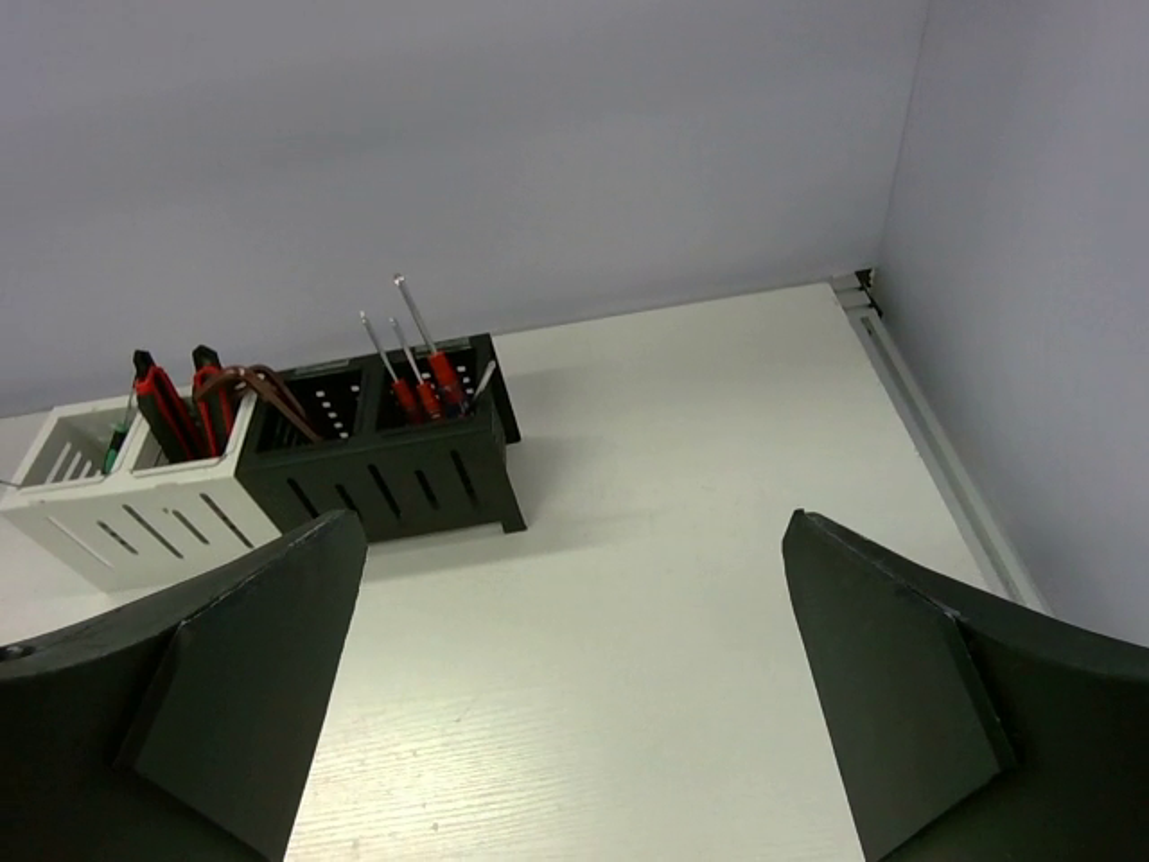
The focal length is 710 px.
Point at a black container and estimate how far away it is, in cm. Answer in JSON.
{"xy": [413, 480], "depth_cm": 52.8}
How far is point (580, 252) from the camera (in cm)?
72.4
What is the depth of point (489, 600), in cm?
55.1
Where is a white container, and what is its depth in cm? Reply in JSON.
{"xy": [157, 521], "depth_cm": 54.0}
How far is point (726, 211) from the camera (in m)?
0.70
